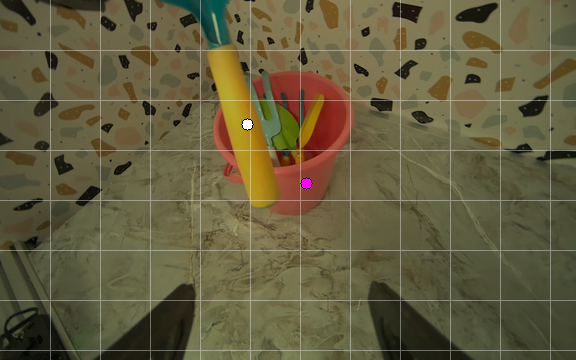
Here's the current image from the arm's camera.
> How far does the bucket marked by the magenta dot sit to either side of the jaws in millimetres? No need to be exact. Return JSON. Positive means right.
{"right_mm": 31}
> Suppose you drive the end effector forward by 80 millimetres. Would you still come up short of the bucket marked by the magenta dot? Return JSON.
{"result": true}
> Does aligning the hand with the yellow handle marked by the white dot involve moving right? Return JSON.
{"result": false}
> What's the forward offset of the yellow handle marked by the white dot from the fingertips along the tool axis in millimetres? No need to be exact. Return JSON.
{"result_mm": 71}
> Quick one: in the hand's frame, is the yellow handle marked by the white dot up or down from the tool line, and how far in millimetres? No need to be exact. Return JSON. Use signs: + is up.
{"up_mm": 58}
